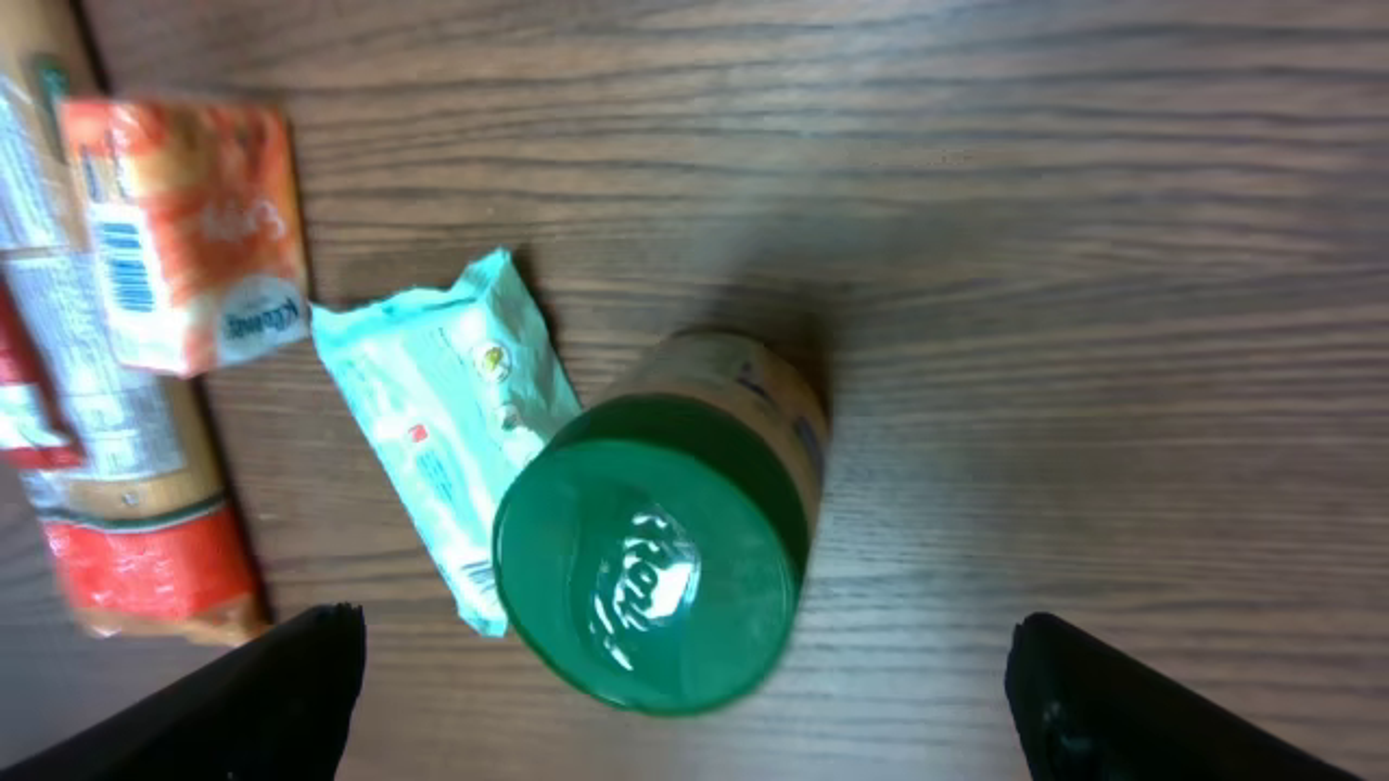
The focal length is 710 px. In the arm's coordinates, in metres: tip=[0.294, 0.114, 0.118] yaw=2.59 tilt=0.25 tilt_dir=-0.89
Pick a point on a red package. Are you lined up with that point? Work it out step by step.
Red package: at (35, 441)
Spot straight below the gripper: (738, 507)
Gap right in the image ~ -0.256 m
Gap up in the image ~ -0.036 m (measured parallel to the ground, though from here the point appears above the landing spot)
Image right, in the arm's axes = (cos(yaw), sin(yaw)) = (cos(2.59), sin(2.59)) = (-0.852, 0.524)
Image up, in the arm's axes = (-sin(yaw), cos(yaw)) = (-0.524, -0.852)
Move = gap right * image right + gap up * image up = -0.256 * (-0.852, 0.524) + (-0.036) * (-0.524, -0.852) = (0.237, -0.103) m
Goal = tip + move = (0.294, 0.114) + (0.237, -0.103) = (0.531, 0.011) m
Length of the move = sqrt(0.237**2 + (-0.103)**2) = 0.258 m
Lined up (within 0.02 m)? 0.258 >= 0.02, so no
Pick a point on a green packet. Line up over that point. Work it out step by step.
Green packet: at (441, 361)
Spot straight below the gripper: (738, 507)
Gap right in the image ~ -0.097 m
Gap up in the image ~ 0.004 m
Image right, in the arm's axes = (cos(yaw), sin(yaw)) = (cos(2.59), sin(2.59)) = (-0.852, 0.524)
Image up, in the arm's axes = (-sin(yaw), cos(yaw)) = (-0.524, -0.852)
Move = gap right * image right + gap up * image up = -0.097 * (-0.852, 0.524) + 0.004 * (-0.524, -0.852) = (0.081, -0.054) m
Goal = tip + move = (0.294, 0.114) + (0.081, -0.054) = (0.375, 0.060) m
Length of the move = sqrt(0.081**2 + (-0.054)**2) = 0.097 m
Lined up before the move (within 0.02 m)? 0.097 >= 0.02, so no
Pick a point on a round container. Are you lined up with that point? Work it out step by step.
Round container: at (658, 510)
Spot straight below the gripper: (738, 507)
Gap right in the image ~ -0.015 m
Gap up in the image ~ -0.002 m
Image right, in the arm's axes = (cos(yaw), sin(yaw)) = (cos(2.59), sin(2.59)) = (-0.852, 0.524)
Image up, in the arm's axes = (-sin(yaw), cos(yaw)) = (-0.524, -0.852)
Move = gap right * image right + gap up * image up = -0.015 * (-0.852, 0.524) + (-0.002) * (-0.524, -0.852) = (0.014, -0.006) m
Goal = tip + move = (0.294, 0.114) + (0.014, -0.006) = (0.308, 0.108) m
Length of the move = sqrt(0.014**2 + (-0.006)**2) = 0.015 m
Lined up (within 0.02 m)? 0.015 < 0.02, so yes
